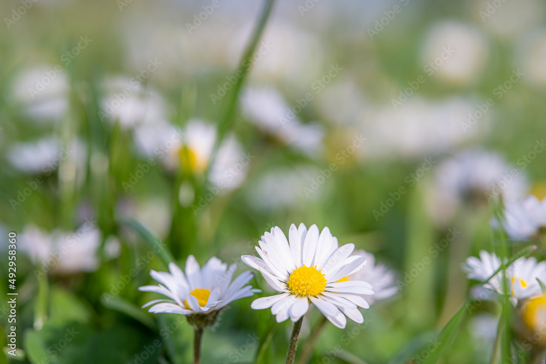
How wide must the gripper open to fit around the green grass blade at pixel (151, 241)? 0.1in
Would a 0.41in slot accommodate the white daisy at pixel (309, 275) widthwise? no
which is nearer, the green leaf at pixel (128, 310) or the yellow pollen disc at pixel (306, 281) the yellow pollen disc
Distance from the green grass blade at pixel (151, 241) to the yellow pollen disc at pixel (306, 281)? 1.7in
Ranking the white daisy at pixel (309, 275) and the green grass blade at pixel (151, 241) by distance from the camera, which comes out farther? the green grass blade
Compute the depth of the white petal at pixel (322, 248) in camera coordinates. 5.5in
